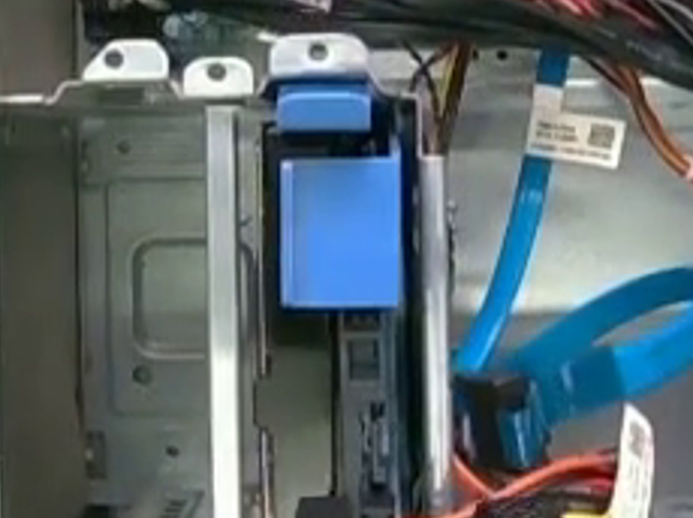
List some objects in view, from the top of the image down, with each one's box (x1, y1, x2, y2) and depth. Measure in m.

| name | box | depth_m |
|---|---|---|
| silver metal bracket | [268, 33, 374, 81] | 0.212 |
| blue plastic latch | [274, 81, 374, 136] | 0.206 |
| blue plastic latch | [280, 142, 407, 310] | 0.211 |

